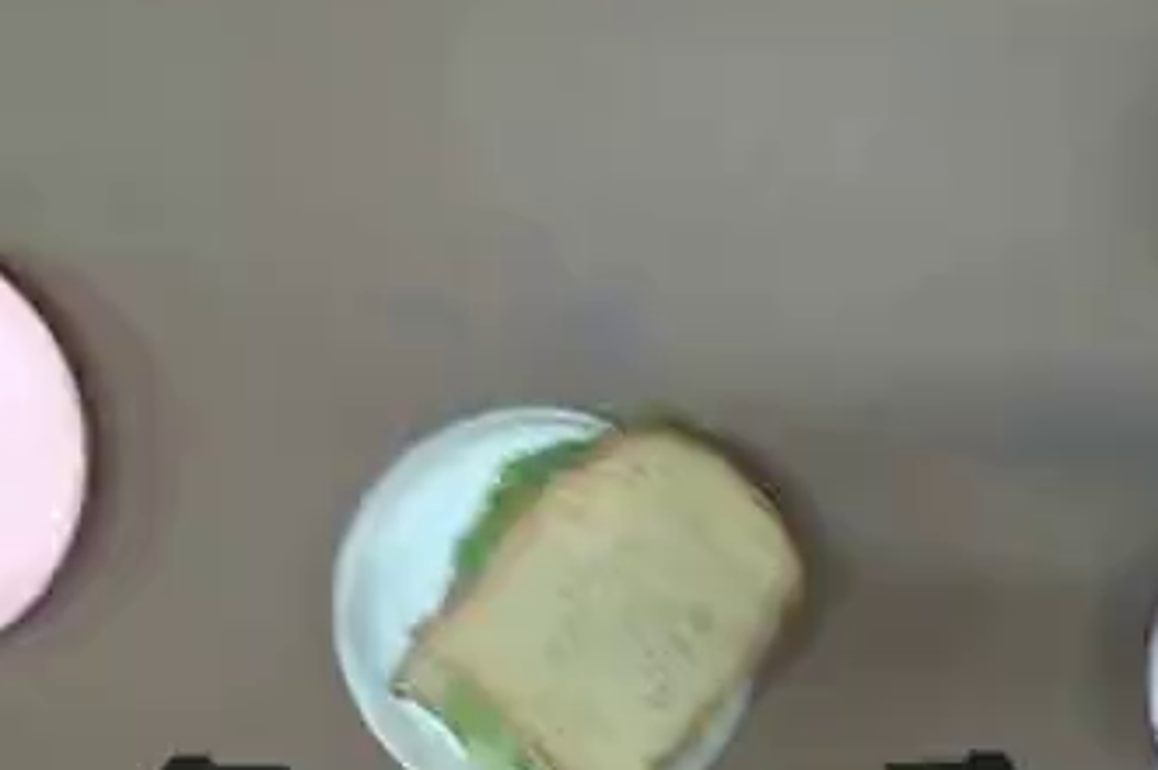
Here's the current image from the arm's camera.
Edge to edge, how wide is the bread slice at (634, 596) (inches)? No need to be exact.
5

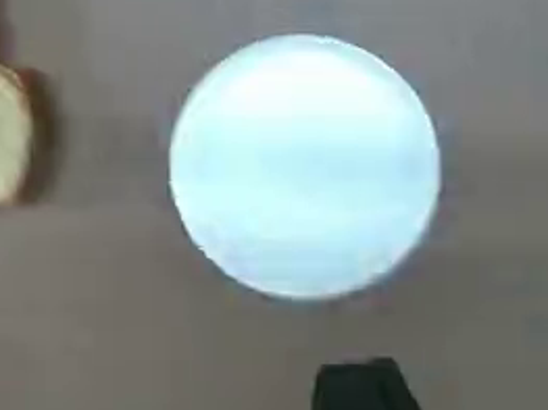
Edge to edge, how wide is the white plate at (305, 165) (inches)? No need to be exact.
7

